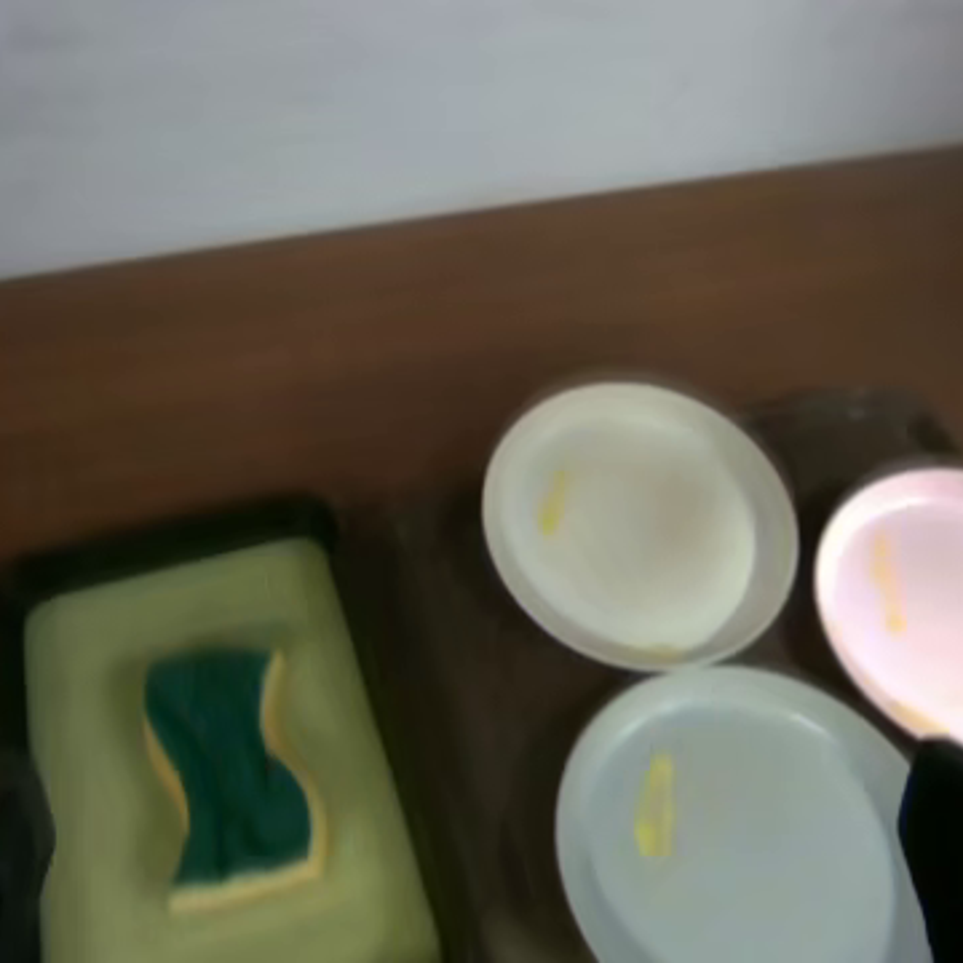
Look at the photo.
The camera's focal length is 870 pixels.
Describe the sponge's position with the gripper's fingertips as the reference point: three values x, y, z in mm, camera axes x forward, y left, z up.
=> (307, 111, -107)
